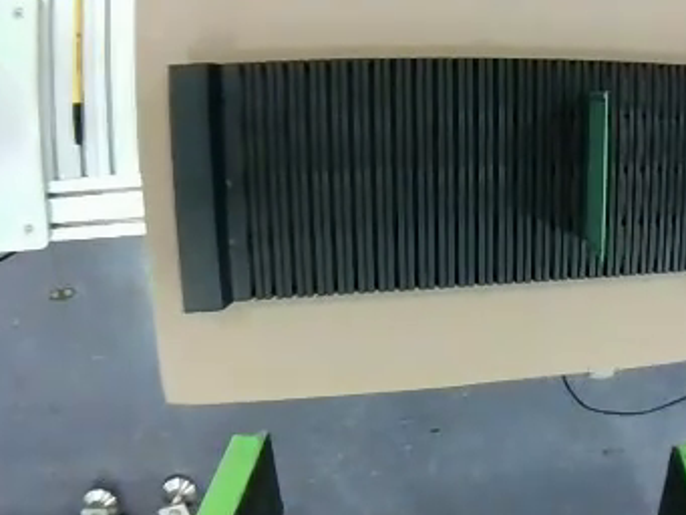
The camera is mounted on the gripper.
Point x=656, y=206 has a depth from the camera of 55.3 centimeters.
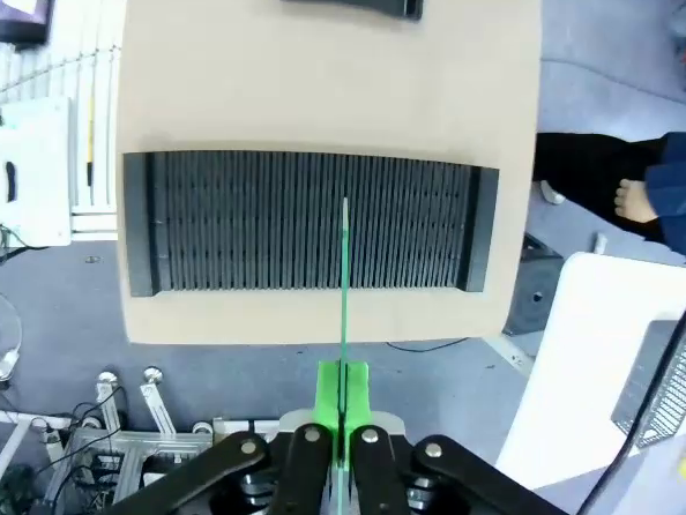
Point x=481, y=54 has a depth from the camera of 52.6 centimeters.
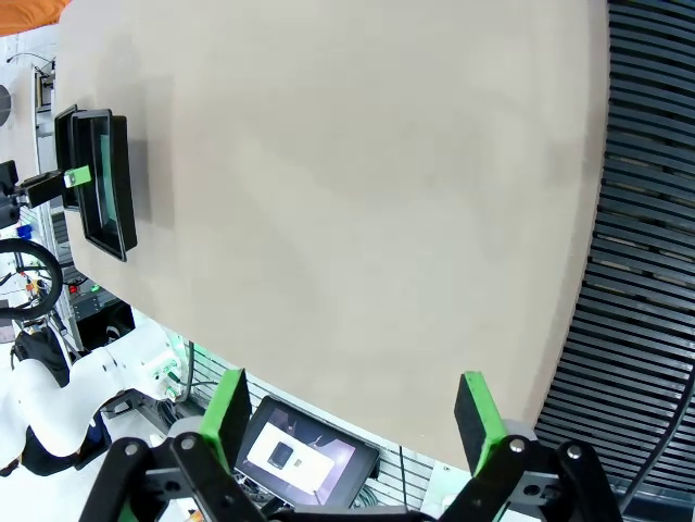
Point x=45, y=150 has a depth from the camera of 163.7 centimeters.
